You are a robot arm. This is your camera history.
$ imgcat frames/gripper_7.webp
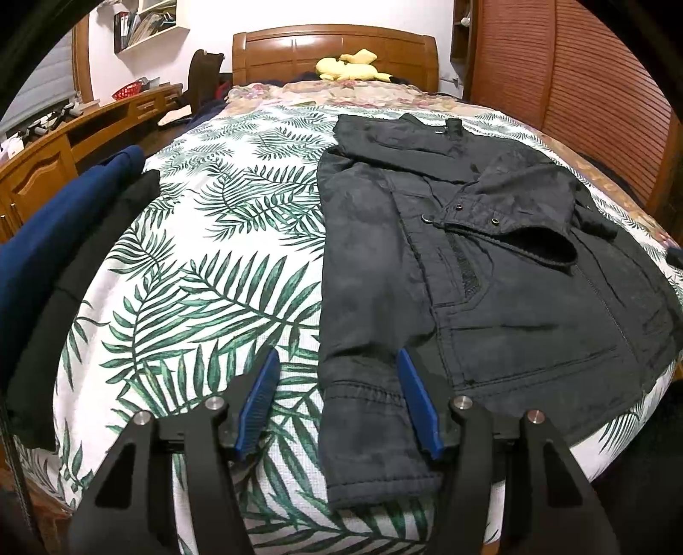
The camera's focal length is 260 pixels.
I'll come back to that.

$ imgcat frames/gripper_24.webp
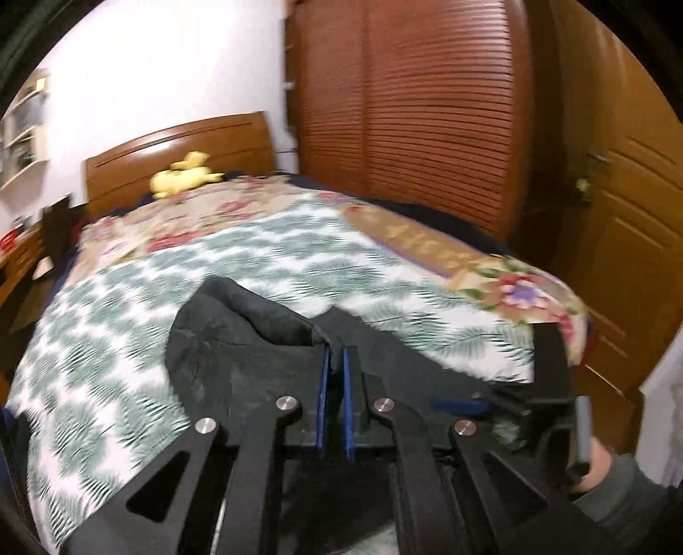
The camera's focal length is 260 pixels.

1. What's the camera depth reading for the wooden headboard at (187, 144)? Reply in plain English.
Its depth is about 1378 mm.
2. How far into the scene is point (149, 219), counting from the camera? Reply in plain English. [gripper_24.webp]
It's roughly 1113 mm from the lens.
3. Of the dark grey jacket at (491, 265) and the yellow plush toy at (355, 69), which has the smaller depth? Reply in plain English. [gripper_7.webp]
The dark grey jacket is closer to the camera.
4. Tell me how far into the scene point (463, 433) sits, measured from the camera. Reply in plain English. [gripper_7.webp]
61 mm, roughly.
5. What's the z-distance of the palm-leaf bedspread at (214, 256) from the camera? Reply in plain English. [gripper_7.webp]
Around 191 mm.
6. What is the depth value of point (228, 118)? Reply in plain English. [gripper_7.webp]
698 mm or so.
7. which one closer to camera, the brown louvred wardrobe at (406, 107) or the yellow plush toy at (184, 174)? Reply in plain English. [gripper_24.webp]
The brown louvred wardrobe, by the look of it.
